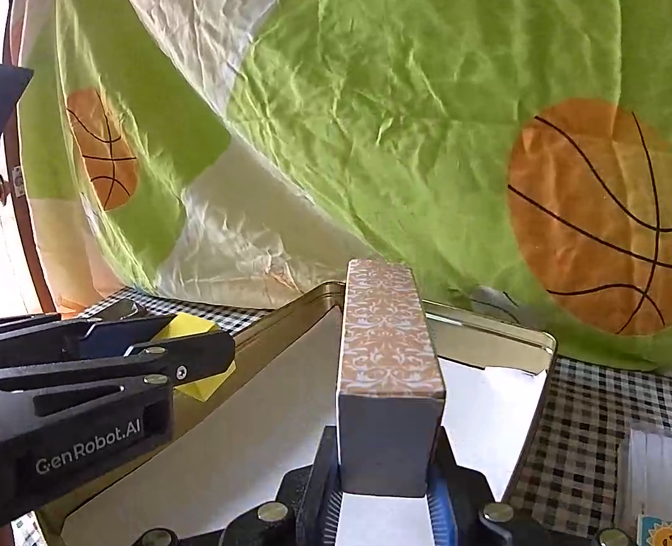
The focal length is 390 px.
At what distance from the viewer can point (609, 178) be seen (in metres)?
0.194

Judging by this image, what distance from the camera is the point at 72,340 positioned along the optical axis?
136 millimetres

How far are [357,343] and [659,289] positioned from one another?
0.763 ft

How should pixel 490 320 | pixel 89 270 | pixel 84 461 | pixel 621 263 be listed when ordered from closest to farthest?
1. pixel 84 461
2. pixel 621 263
3. pixel 490 320
4. pixel 89 270

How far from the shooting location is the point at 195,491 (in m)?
0.184

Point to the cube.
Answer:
[197, 386]

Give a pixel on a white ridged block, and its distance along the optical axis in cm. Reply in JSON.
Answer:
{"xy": [660, 471], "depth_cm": 13.7}

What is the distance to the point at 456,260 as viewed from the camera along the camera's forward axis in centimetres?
26.9

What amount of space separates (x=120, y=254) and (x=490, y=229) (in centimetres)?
41.8

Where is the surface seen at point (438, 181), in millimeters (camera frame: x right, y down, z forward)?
(66, -63, 248)

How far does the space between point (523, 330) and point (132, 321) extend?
0.232 m

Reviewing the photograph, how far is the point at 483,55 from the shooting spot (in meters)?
0.204

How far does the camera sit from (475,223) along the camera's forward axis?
0.806ft

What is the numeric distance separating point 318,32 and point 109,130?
28.4cm

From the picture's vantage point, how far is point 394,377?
85 millimetres

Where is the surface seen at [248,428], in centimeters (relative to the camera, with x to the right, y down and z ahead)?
(-5.9, 9.8, 23.2)

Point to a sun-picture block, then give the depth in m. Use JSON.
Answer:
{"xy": [668, 544], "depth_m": 0.090}

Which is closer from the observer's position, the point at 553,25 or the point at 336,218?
the point at 553,25

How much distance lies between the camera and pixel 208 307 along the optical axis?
0.423 meters

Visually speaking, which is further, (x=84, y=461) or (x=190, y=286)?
(x=190, y=286)
